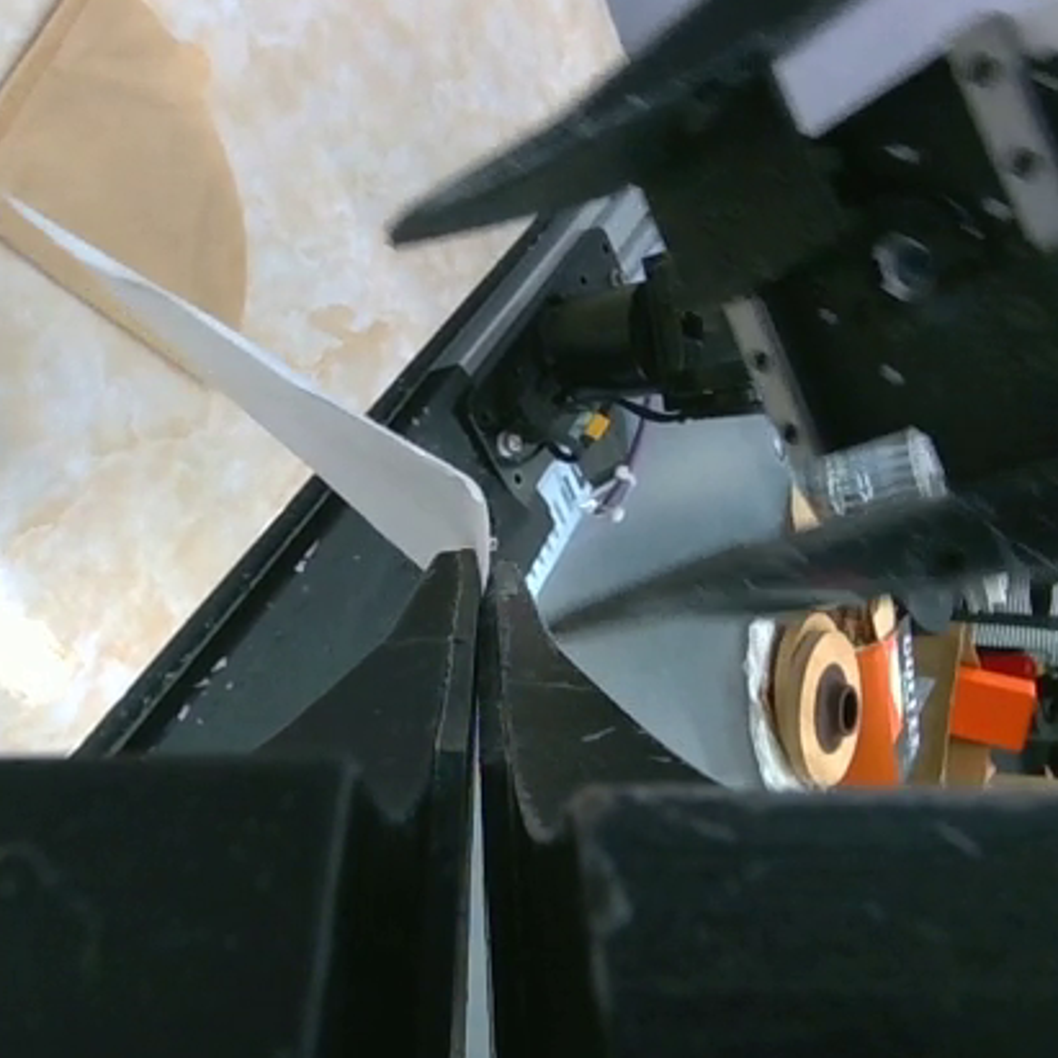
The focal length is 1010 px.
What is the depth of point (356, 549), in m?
0.438
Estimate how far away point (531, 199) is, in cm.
22.6
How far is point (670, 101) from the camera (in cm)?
20.6
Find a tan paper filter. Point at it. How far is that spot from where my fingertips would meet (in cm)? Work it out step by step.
Where the fingertips would meet: pixel (475, 587), depth ≈ 14.9 cm
Tan paper filter: pixel (99, 135), depth ≈ 35.0 cm
Forward = object depth − fingertip depth = 35.0 − 14.9 = 20.1 cm
Right of the fingertips ≈ -13.0 cm
Down from the fingertips ≈ -13.2 cm
Straight-line distance = √(forward² + right² + down²) = √(20.1² + (-13.0)² + (-13.2)²) = 27.3 cm
